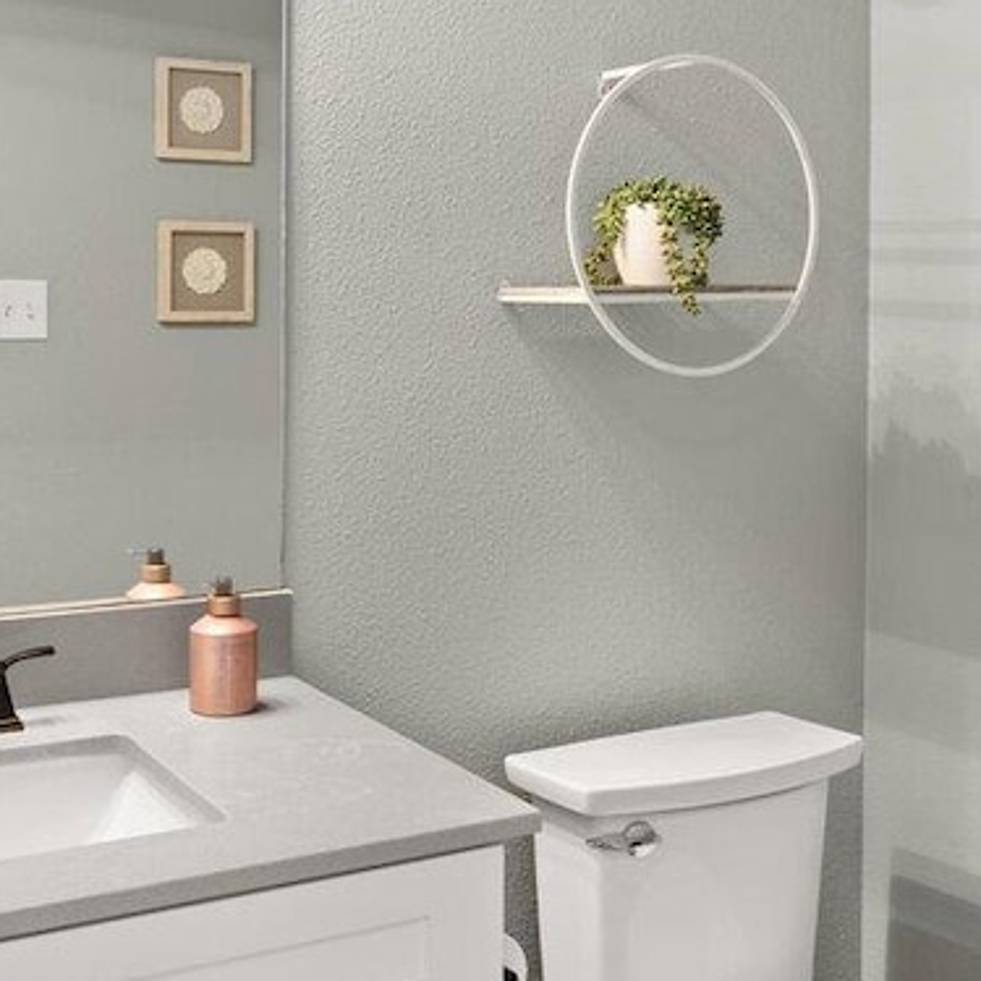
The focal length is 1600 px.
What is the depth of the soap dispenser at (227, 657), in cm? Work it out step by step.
Opposite edges: (224, 578), (223, 719)
Actual span ≈ 15.6 cm
Span in the image = √((224 − 223)² + (719 − 578)²) = 141 px
Depth = focal length × actual span ÷ span in the image = 1600 × 15.6 ÷ 141 = 177.0 cm
